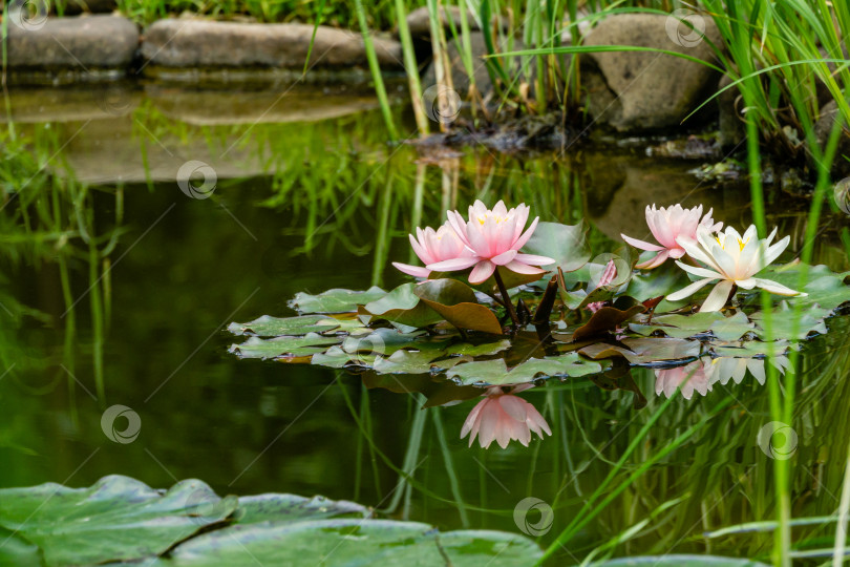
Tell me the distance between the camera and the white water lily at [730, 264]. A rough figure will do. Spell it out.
Four feet.
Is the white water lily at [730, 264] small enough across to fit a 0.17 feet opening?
No.
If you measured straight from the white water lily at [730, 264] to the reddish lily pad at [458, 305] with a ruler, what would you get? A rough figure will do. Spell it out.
One foot.
